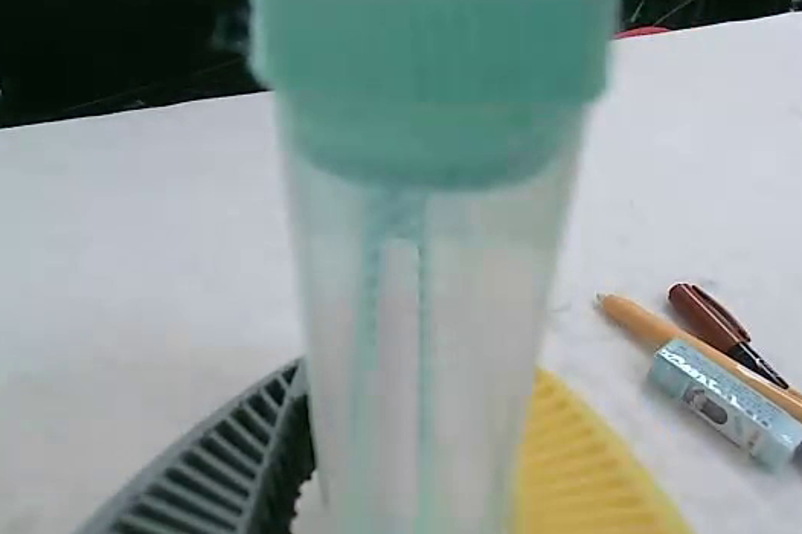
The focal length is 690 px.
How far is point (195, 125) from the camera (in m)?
0.474
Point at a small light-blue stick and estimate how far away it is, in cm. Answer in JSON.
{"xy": [723, 405], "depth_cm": 28.1}
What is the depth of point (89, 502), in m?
0.261
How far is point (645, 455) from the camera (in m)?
0.275
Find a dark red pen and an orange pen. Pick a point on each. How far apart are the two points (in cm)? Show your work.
Dark red pen: pixel (717, 324), depth: about 31.9 cm
Orange pen: pixel (647, 322), depth: about 32.2 cm
Difference in the image plane: about 3.1 cm
Depth difference = 32.2 - 31.9 = 0.3 cm
Straight-line distance = sqrt(difference in the image plane^2 + depth difference^2) = sqrt(3.1^2 + 0.3^2) = 3.1 cm
